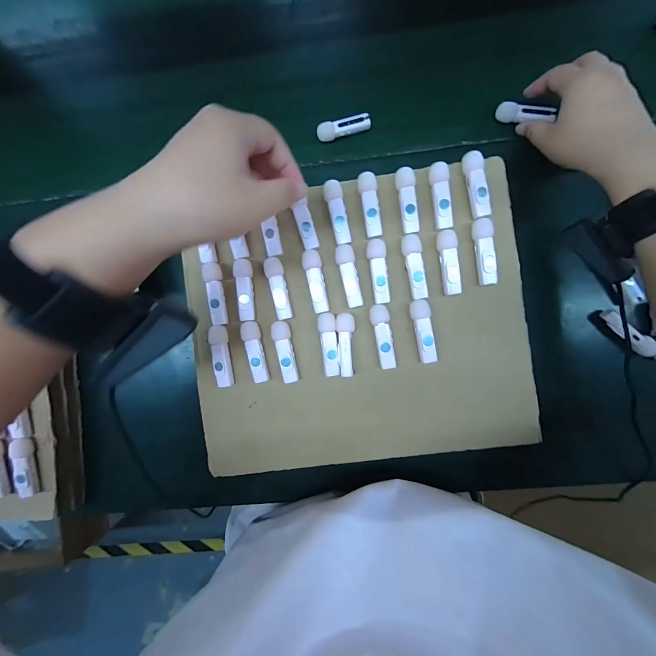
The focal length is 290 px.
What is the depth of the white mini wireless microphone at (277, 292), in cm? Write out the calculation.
Opposite edges: (270, 257), (286, 320)
True size parallel to the image plane ≈ 6.8 cm
Apparent size = √((286 - 270)² + (320 - 257)²) = 65 px
Distance from the camera = focal length × true size / apparent size = 290 × 6.8 / 65 = 30.3 cm
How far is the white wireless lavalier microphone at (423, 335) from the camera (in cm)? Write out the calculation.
Opposite edges: (417, 300), (431, 363)
True size parallel to the image plane ≈ 6.6 cm
Apparent size = √((431 - 417)² + (363 - 300)²) = 65 px
Distance from the camera = focal length × true size / apparent size = 290 × 6.6 / 65 = 29.4 cm
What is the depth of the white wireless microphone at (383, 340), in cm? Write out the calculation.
Opposite edges: (378, 304), (387, 369)
True size parallel to the image plane ≈ 6.8 cm
Apparent size = √((387 - 378)² + (369 - 304)²) = 66 px
Distance from the camera = focal length × true size / apparent size = 290 × 6.8 / 66 = 29.9 cm
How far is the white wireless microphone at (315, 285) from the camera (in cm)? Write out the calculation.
Opposite edges: (308, 249), (323, 313)
True size parallel to the image plane ≈ 6.8 cm
Apparent size = √((323 - 308)² + (313 - 249)²) = 66 px
Distance from the camera = focal length × true size / apparent size = 290 × 6.8 / 66 = 29.9 cm
